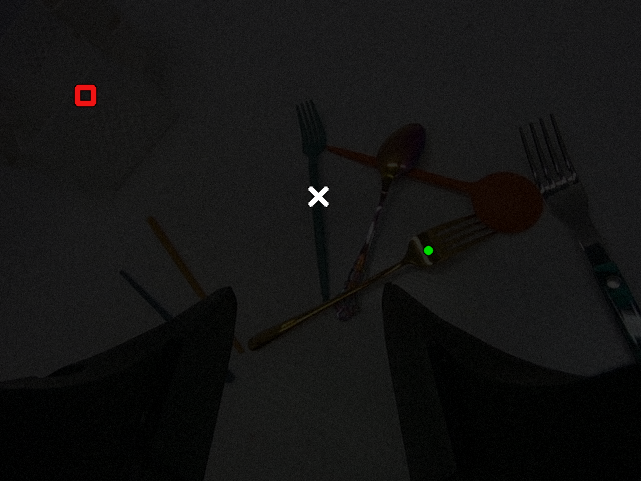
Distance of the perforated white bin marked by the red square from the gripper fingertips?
34.3 centimeters

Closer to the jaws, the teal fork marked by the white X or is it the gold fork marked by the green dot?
The gold fork

